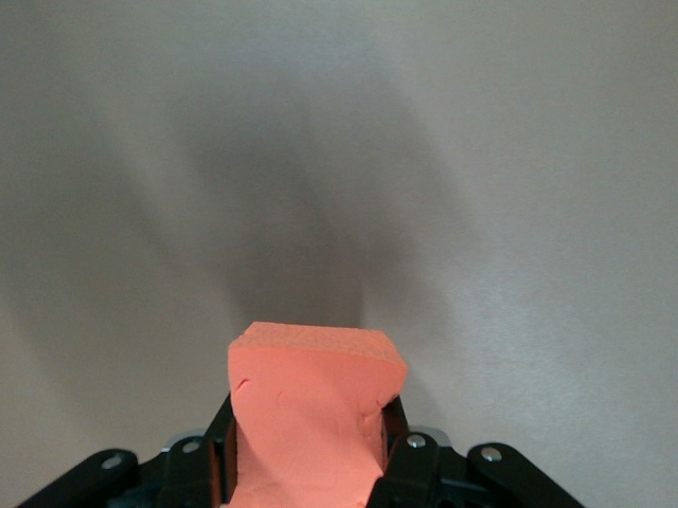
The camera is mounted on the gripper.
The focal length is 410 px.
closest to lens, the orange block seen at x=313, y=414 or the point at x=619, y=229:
the orange block seen at x=313, y=414
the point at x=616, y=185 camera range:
19.9 cm
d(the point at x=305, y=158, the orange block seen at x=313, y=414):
13.9 cm
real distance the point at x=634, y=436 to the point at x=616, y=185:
12.6 cm
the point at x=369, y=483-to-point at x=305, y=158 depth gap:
8.3 cm
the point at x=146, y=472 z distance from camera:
10.9 cm
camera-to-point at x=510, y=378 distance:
21.3 cm
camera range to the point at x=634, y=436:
20.4 cm
